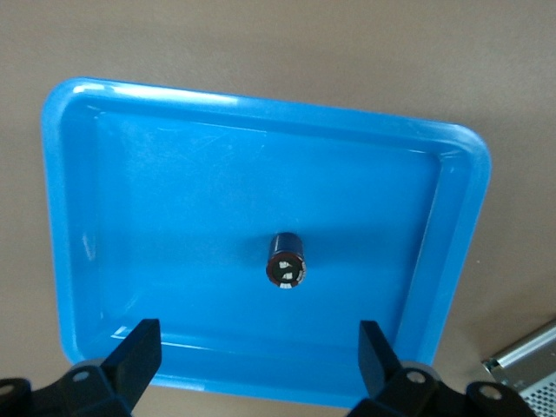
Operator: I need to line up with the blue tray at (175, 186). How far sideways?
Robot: Approximately 8.0 centimetres left.
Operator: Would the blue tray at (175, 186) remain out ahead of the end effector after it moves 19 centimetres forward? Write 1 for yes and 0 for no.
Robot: 0
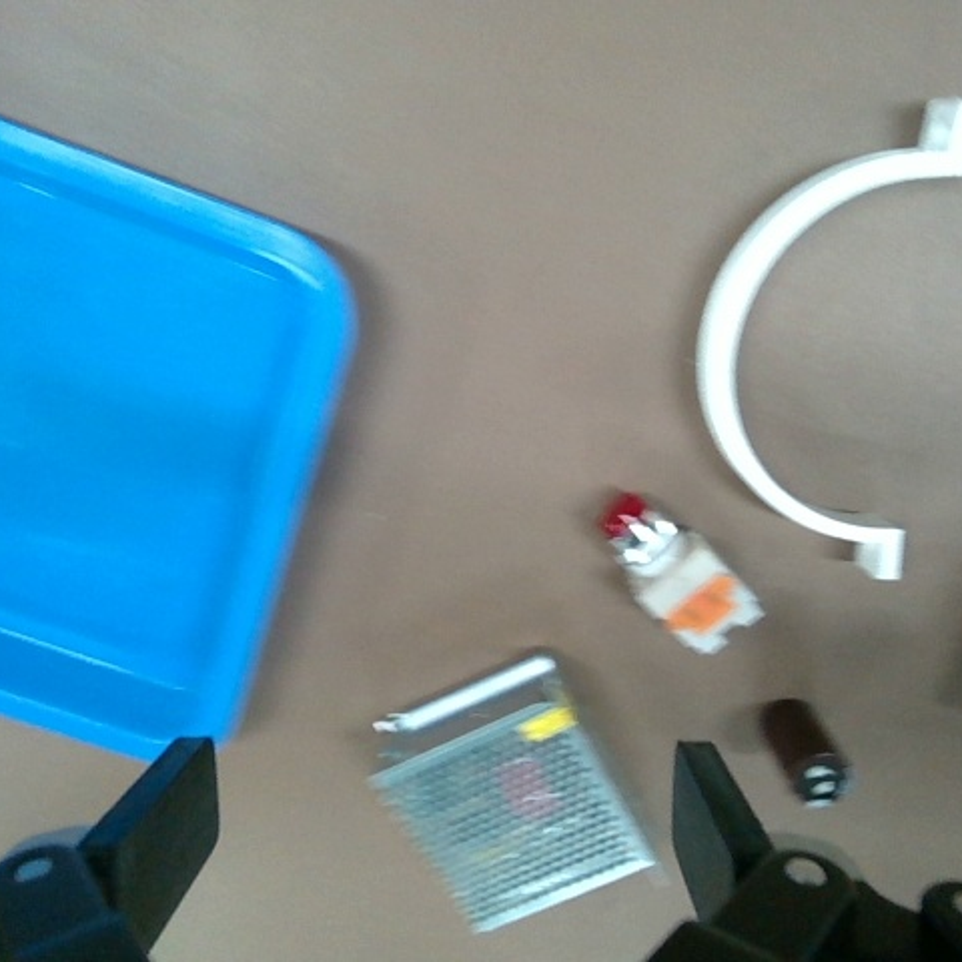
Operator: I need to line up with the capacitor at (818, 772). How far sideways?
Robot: Approximately 15.9 centimetres right.
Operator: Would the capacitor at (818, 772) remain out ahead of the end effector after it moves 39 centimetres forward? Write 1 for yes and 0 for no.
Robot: 0
